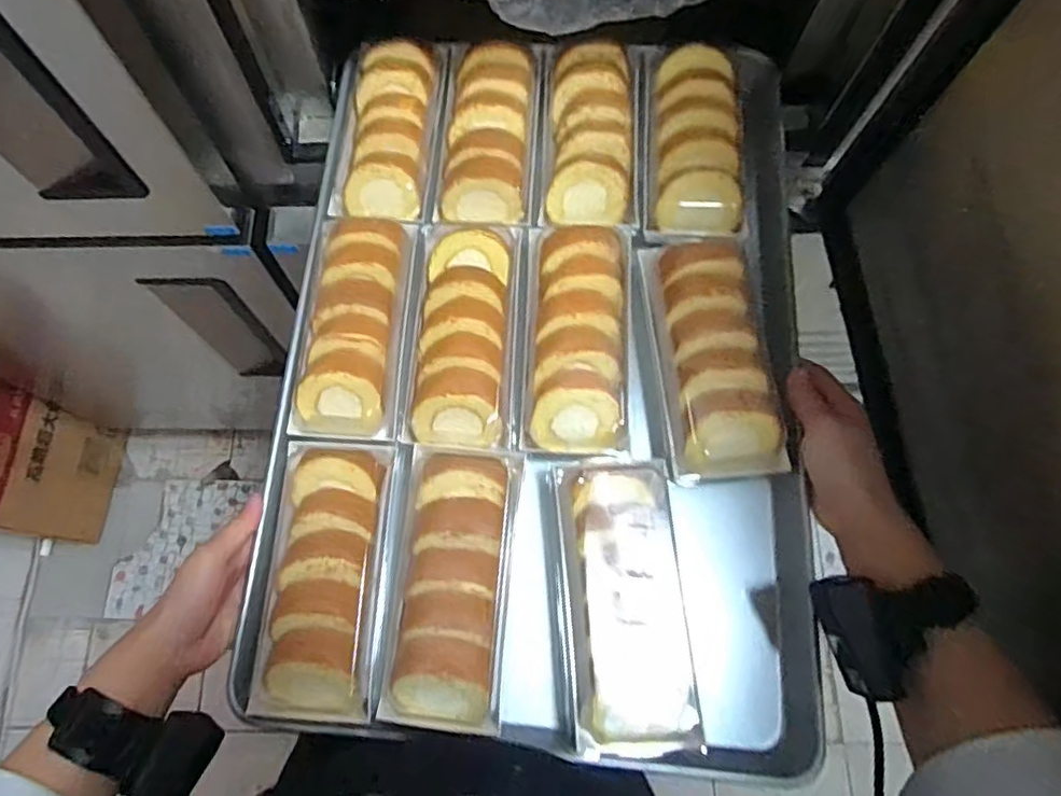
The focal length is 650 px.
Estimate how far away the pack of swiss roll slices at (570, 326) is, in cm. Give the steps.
Edge pixels: (582, 226), (575, 453)
Physical size ≈ 18.0 cm
Size in the image = √((582 - 575)² + (453 - 226)²) = 227 px
Depth = focal length · physical size / size in the image = 650 · 18.0 / 227 = 51.5 cm
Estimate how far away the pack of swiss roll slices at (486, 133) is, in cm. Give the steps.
Edge pixels: (493, 42), (480, 223)
Physical size ≈ 16.0 cm
Size in the image = √((493 - 480)² + (223 - 42)²) = 181 px
Depth = focal length · physical size / size in the image = 650 · 16.0 / 181 = 57.5 cm
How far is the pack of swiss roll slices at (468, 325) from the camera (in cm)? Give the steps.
Edge pixels: (468, 228), (455, 447)
Physical size ≈ 17.6 cm
Size in the image = √((468 - 455)² + (447 - 228)²) = 219 px
Depth = focal length · physical size / size in the image = 650 · 17.6 / 219 = 52.2 cm
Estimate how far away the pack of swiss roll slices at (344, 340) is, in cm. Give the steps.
Edge pixels: (367, 218), (333, 433)
Physical size ≈ 17.5 cm
Size in the image = √((367 - 333)² + (433 - 218)²) = 218 px
Depth = focal length · physical size / size in the image = 650 · 17.5 / 218 = 52.2 cm
